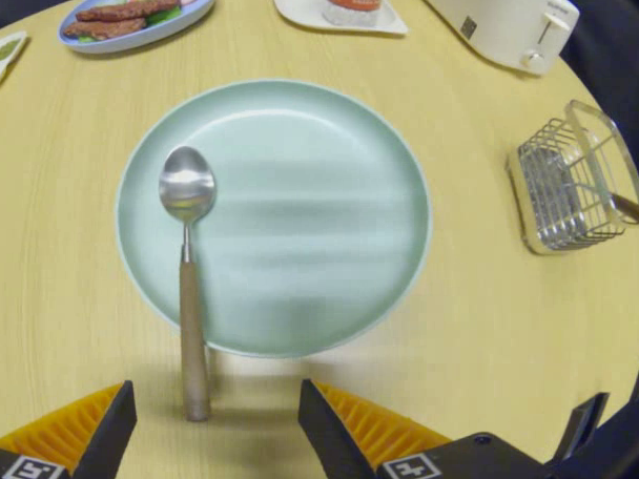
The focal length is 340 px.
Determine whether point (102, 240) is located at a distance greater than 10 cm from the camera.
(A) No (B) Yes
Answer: (B) Yes
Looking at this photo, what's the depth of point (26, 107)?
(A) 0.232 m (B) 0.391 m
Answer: (A) 0.232 m
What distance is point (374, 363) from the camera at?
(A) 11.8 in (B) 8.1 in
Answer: (B) 8.1 in
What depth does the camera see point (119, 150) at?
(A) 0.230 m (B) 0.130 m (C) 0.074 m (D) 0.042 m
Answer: (A) 0.230 m
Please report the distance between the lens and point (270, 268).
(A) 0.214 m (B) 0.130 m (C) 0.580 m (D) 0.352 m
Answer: (A) 0.214 m
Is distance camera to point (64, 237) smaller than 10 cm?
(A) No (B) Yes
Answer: (A) No
